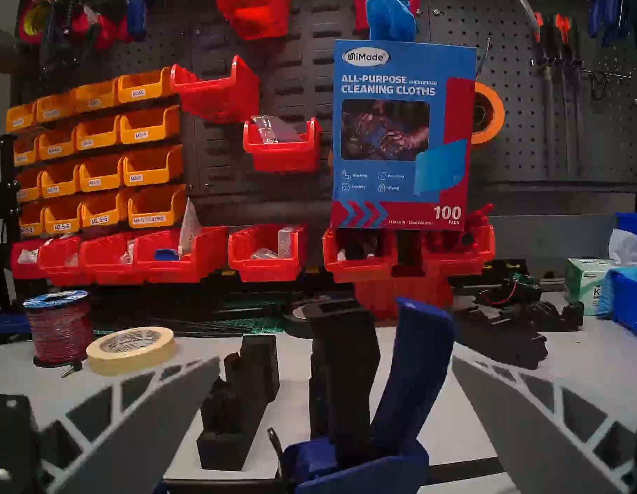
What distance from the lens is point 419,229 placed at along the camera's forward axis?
449 mm

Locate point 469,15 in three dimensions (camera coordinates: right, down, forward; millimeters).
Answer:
(280, -438, 582)

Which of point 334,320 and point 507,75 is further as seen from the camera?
point 507,75

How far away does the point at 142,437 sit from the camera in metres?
0.069

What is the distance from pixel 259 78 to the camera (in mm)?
638

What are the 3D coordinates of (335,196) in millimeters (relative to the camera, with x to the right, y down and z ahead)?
(21, -67, 448)

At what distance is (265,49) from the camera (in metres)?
0.630

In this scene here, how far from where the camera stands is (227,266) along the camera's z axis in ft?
2.554

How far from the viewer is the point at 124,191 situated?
63.1cm

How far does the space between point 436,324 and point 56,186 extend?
0.765 m

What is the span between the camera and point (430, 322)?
0.142 meters

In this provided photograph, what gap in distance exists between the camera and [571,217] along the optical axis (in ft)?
1.890

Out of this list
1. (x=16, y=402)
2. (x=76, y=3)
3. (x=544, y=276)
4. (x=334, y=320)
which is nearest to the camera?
(x=16, y=402)

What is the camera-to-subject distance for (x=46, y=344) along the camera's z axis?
1.375 ft

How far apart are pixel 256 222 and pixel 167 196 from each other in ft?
0.600

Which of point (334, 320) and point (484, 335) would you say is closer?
point (334, 320)

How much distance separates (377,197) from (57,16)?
680mm

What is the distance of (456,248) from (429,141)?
149 mm

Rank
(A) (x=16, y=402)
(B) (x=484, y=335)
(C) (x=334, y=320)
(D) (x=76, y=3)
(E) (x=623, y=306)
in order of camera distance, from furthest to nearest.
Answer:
(D) (x=76, y=3)
(E) (x=623, y=306)
(B) (x=484, y=335)
(C) (x=334, y=320)
(A) (x=16, y=402)

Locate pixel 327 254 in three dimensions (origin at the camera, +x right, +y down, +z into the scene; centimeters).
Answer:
(1.2, 0.9, 48.2)

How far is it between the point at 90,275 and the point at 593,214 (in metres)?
0.956

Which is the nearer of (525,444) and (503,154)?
(525,444)

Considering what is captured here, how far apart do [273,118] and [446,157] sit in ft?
0.900
